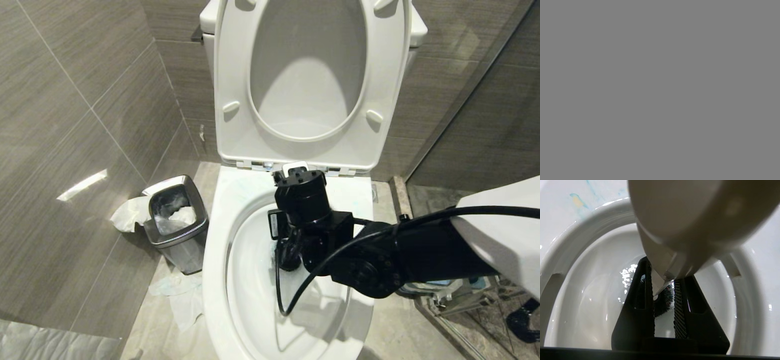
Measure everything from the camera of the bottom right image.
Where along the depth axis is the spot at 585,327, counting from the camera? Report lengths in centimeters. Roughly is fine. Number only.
29
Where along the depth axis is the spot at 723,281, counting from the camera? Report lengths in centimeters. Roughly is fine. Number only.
27
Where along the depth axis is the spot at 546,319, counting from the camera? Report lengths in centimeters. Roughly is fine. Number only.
22
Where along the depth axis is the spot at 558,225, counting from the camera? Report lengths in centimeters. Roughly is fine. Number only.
19
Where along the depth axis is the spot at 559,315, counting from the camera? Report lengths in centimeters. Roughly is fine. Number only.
24
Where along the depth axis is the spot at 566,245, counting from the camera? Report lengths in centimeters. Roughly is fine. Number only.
20
